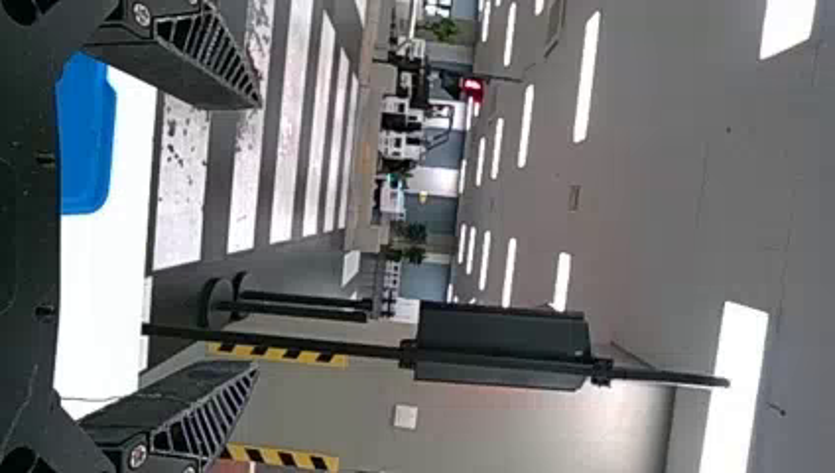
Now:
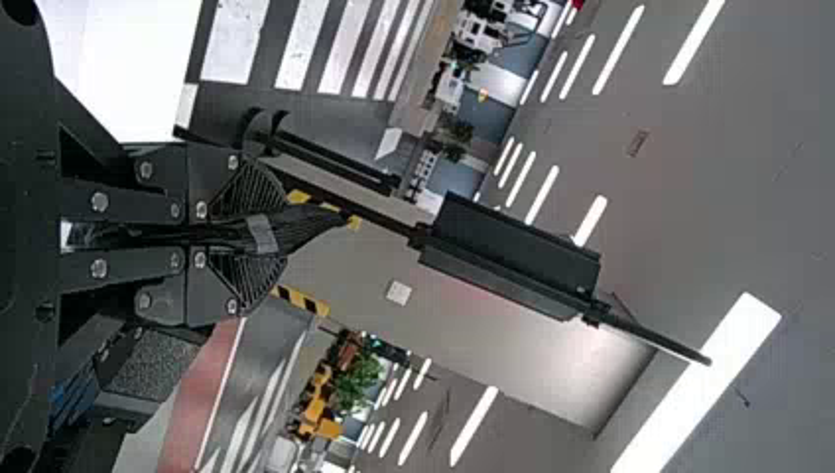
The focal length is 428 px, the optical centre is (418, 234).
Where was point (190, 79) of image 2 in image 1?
[147, 273]
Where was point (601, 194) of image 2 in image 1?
[562, 251]
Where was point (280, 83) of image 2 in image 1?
[232, 248]
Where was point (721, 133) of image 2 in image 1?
[640, 168]
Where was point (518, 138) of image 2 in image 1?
[469, 223]
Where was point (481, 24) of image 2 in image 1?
[402, 137]
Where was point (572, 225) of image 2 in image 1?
[547, 292]
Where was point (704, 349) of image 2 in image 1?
[716, 372]
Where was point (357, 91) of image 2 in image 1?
[307, 230]
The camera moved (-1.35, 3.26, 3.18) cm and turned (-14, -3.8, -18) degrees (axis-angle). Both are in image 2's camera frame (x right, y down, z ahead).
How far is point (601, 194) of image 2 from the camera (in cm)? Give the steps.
Same point in image 1: (562, 251)
Lens distortion: small
Without the rotation = (562, 251) rotated by (14, 3.8, 18) degrees = (599, 196)
Disparity in x = 599 - 601 = -2 px, too small to triangulate
Depth by eye: about 415.1 cm
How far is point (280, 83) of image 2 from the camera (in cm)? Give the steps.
Same point in image 1: (232, 248)
Lens distortion: small
Without the rotation = (232, 248) rotated by (14, 3.8, 18) degrees = (279, 89)
Disparity in y = 89 - 83 = 6 px, too small to triangulate
Depth by eye: about 241.7 cm
